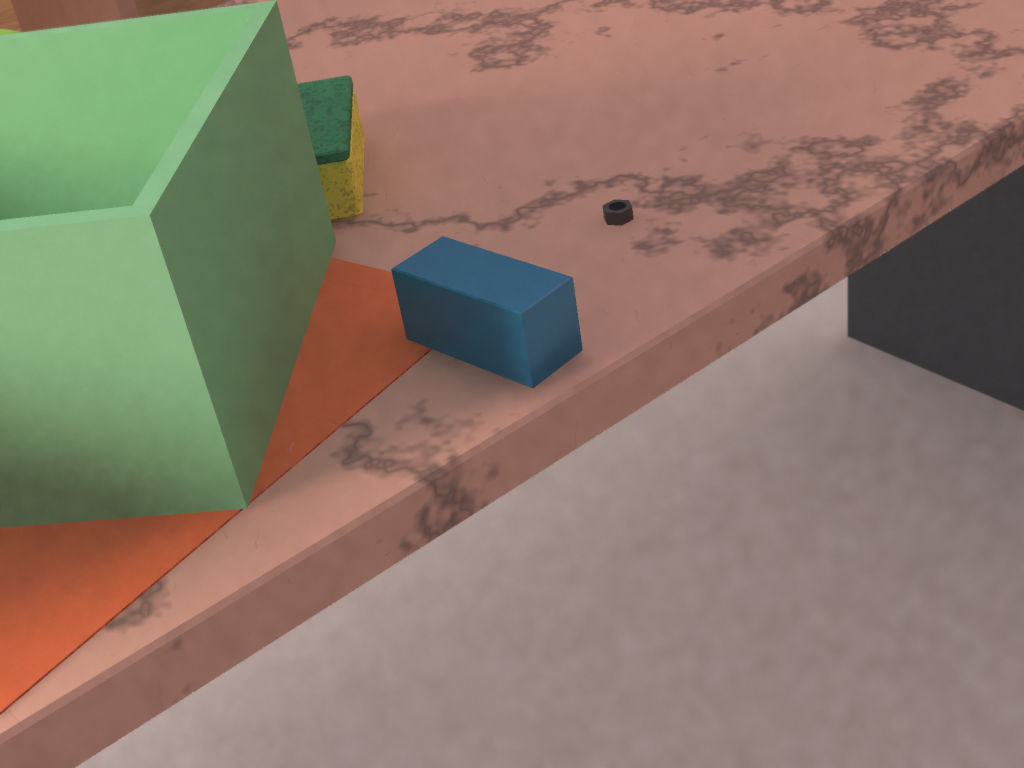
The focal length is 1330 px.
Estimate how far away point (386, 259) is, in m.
0.626
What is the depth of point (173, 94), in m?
0.598
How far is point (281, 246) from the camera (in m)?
0.554
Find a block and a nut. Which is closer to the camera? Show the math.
Block: at (489, 310), depth ≈ 51.1 cm
Nut: at (618, 212), depth ≈ 61.6 cm
Compare the depths: 51.1 < 61.6
Answer: block
